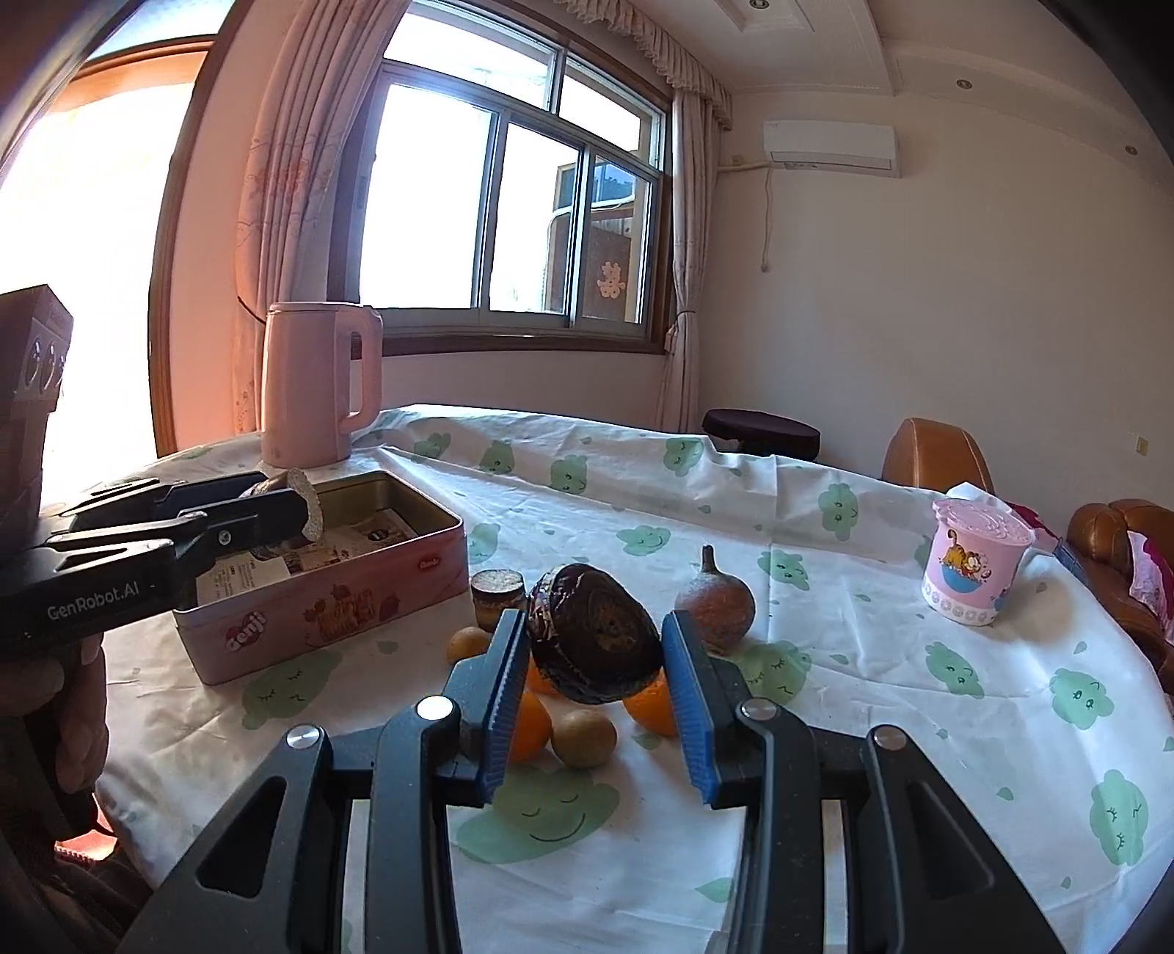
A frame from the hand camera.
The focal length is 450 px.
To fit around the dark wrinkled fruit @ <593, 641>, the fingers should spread 0.039 m.
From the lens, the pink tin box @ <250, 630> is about 0.184 m away.
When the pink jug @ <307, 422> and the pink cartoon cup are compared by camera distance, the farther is the pink jug.
